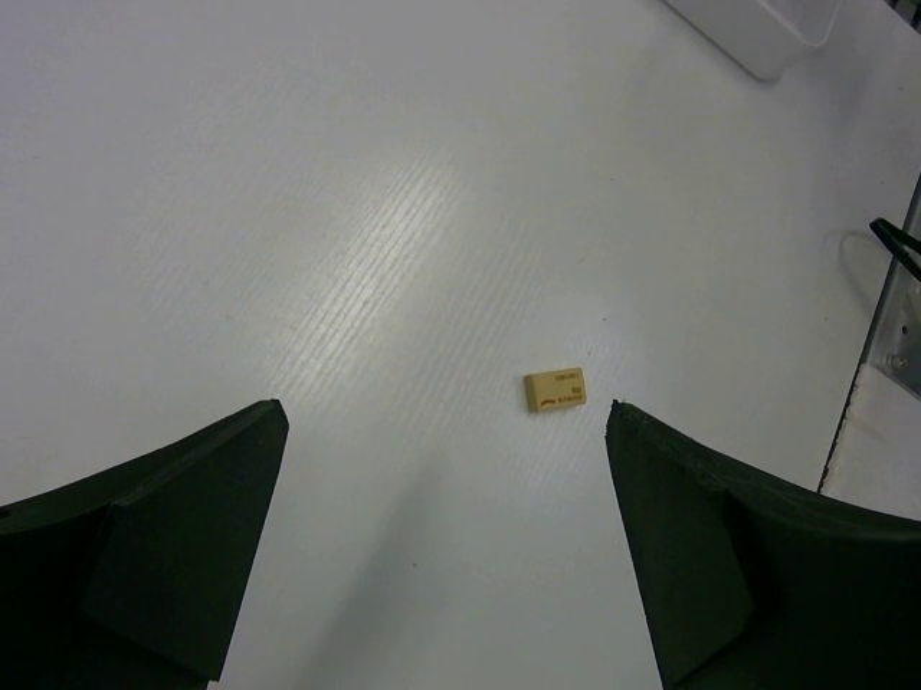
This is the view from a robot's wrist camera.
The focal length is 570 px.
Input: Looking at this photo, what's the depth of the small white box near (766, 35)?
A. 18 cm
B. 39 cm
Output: B
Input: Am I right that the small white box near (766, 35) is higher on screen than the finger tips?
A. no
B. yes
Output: B
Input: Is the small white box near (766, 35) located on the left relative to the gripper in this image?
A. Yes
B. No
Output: B
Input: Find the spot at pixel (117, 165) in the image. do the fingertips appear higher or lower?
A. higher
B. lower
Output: B
